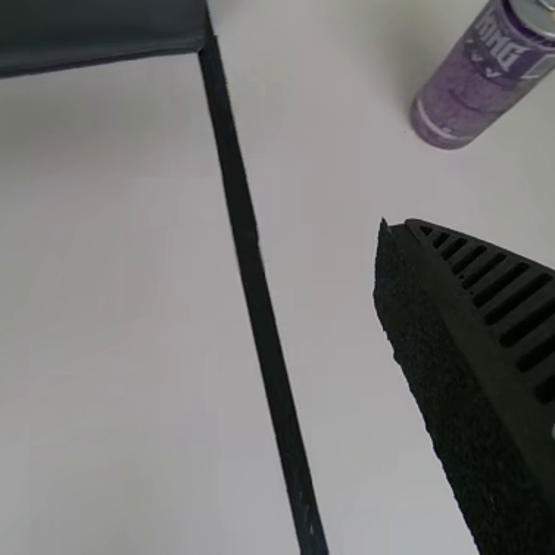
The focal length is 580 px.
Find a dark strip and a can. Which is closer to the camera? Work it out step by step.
Dark strip: pixel (298, 477), depth ≈ 37.5 cm
Can: pixel (543, 13), depth ≈ 32.5 cm
Comparison: 32.5 < 37.5
Closer: can
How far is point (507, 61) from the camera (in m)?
0.348
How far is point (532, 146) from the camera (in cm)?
46.3
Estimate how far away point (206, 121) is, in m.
0.454
